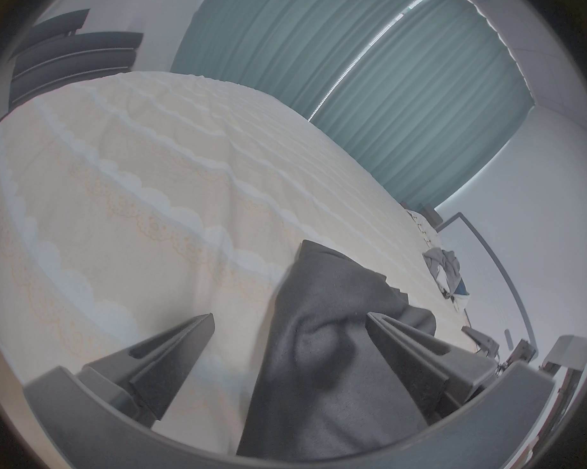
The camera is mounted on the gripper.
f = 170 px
[request] Which of pixel (219,123) or pixel (402,130) is the shorter distance from the camera?
[reply] pixel (219,123)
[request] Okay, pixel (324,213) versus pixel (168,158): which one's closer to the camera?
[reply] pixel (168,158)
[request] Work out how far pixel (416,136) is from pixel (401,131).
[reply] 0.167 meters
[request] How far does pixel (401,131) lie from the point of view of this shot?
[reply] 1.218 meters
